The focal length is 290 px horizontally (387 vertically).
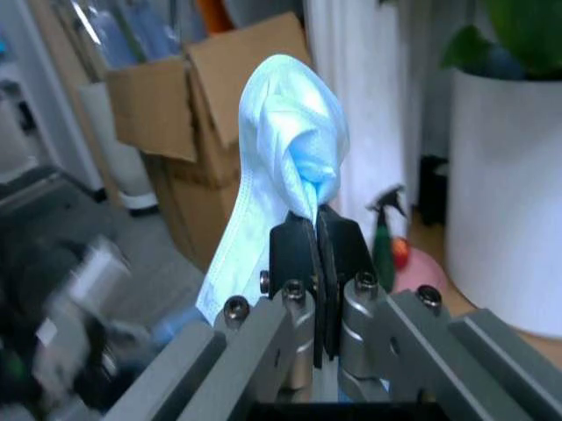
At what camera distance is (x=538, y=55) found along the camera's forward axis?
324mm

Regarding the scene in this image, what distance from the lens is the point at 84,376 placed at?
265 mm
